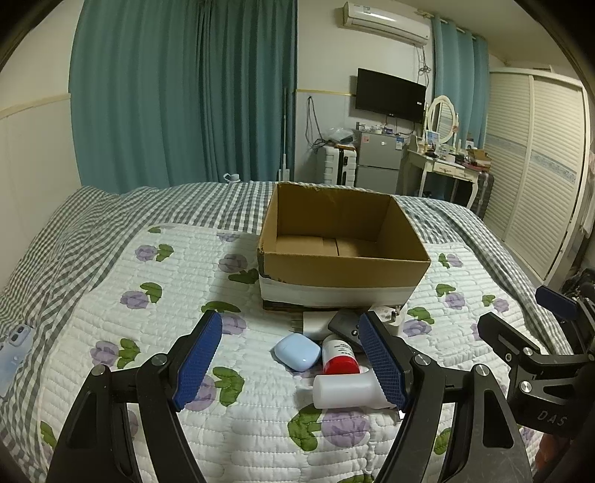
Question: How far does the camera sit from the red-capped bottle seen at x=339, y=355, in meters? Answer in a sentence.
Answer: The red-capped bottle seen at x=339, y=355 is at a depth of 0.210 m.

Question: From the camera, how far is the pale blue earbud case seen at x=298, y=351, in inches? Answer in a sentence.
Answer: The z-distance from the camera to the pale blue earbud case seen at x=298, y=351 is 9.5 in.

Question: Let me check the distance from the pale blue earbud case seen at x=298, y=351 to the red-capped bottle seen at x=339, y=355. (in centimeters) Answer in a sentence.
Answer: From the pale blue earbud case seen at x=298, y=351 to the red-capped bottle seen at x=339, y=355 it is 5.2 cm.

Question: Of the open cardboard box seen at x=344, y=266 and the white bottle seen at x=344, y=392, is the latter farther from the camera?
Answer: No.

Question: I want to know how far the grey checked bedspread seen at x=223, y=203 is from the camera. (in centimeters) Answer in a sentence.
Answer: The range from the camera to the grey checked bedspread seen at x=223, y=203 is 51.8 cm.

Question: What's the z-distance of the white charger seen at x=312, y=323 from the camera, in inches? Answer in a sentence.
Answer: The depth of the white charger seen at x=312, y=323 is 11.1 in.

